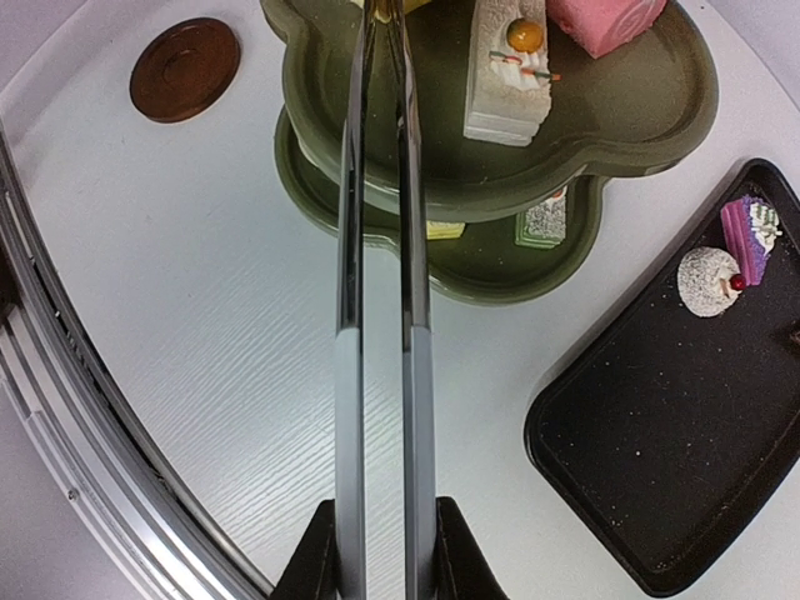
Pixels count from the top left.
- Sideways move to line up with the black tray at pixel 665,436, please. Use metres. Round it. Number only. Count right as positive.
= +0.22
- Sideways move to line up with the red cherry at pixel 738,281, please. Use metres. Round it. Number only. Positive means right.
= +0.26
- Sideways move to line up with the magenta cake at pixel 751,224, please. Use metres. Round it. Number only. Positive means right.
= +0.29
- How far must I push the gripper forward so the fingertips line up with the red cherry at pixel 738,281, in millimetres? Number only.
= 166
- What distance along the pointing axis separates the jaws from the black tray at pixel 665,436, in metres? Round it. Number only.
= 0.14
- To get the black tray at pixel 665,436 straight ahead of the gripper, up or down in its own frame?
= down
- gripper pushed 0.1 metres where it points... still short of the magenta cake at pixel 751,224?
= Yes
